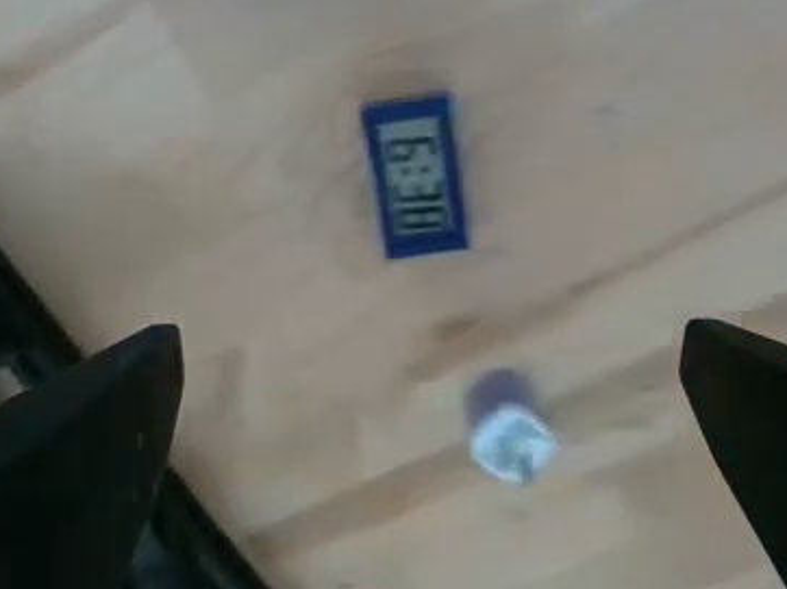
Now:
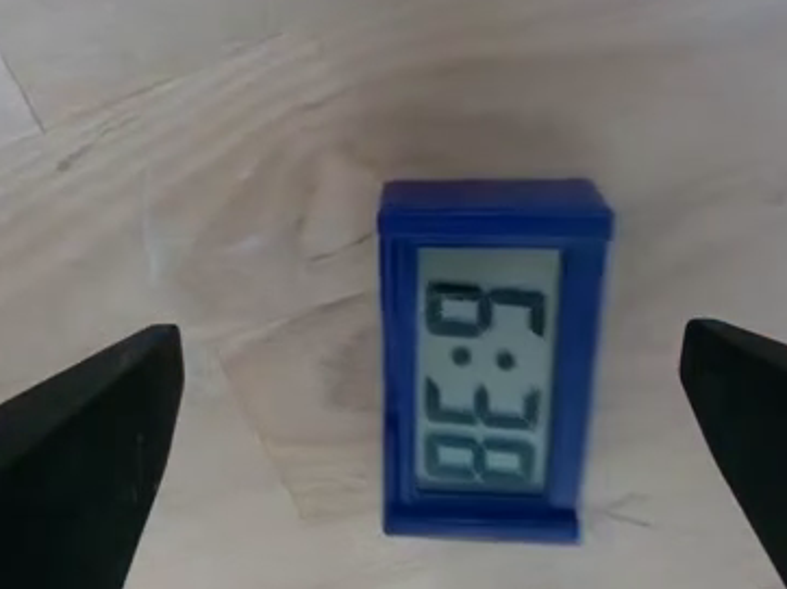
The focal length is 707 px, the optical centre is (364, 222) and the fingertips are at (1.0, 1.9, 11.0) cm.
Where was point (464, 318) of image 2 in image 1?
[403, 153]
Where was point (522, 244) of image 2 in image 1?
[421, 117]
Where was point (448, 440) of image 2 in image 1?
[407, 211]
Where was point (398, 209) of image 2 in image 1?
[368, 110]
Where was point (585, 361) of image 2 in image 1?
[455, 165]
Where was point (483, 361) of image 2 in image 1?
[415, 172]
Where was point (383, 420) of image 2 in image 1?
[377, 207]
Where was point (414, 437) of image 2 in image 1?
[391, 213]
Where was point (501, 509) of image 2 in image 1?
[434, 239]
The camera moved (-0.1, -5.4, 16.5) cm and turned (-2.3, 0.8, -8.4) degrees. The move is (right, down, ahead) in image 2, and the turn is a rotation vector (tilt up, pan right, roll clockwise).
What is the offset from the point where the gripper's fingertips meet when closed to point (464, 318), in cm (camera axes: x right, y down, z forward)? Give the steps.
Match in image 1: (403, 153)
Lens distortion: small
Corrected for the turn = (403, 153) rotated by (2.3, -0.8, 8.4) degrees = (405, 130)
Disparity in y = 130 - 318 = -188 px
Pixels from centre = 130 - 222 = -92 px
Depth = (focal length · move down - pixels from centre · move ahead) / disparity = (707 · (-5.4) - (-92) · 16.5) / (-188) = (-3817.8 - (-1518)) / (-188) = -2299.8 / (-188) = 12.2 cm
Right of the camera = (x - centre x) · depth / focal length = (464 - 364) · 12.2 / 707 = 1.7 cm
Down from the camera = (y - centre y) · depth / focal length = (318 - 222) · 12.2 / 707 = 1.7 cm
Offset = (right, down, depth) - fingertips = (1.7, 1.7, 12.2) - (1.0, 1.9, 11.0) = (0.7, -0.2, 1.2) cm
Would closing now pinch that exact spot? maybe
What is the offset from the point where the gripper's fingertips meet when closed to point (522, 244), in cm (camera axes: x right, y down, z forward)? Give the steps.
Match in image 1: (421, 117)
Lens distortion: small
Corrected for the turn = (421, 117) rotated by (2.3, -0.8, 8.4) degrees = (428, 97)
Disparity in y = 97 - 244 = -147 px
Pixels from centre = 97 - 222 = -125 px
Depth = (focal length · move down - pixels from centre · move ahead) / disparity = (707 · (-5.4) - (-125) · 16.5) / (-147) = (-3817.8 - (-2062.5)) / (-147) = -1755.3 / (-147) = 11.9 cm
Right of the camera = (x - centre x) · depth / focal length = (522 - 364) · 11.9 / 707 = 2.7 cm
Down from the camera = (y - centre y) · depth / focal length = (244 - 222) · 11.9 / 707 = 0.4 cm
Offset = (right, down, depth) - fingertips = (2.7, 0.4, 11.9) - (1.0, 1.9, 11.0) = (1.7, -1.5, 0.9) cm
Would closing now pinch that exact spot? no
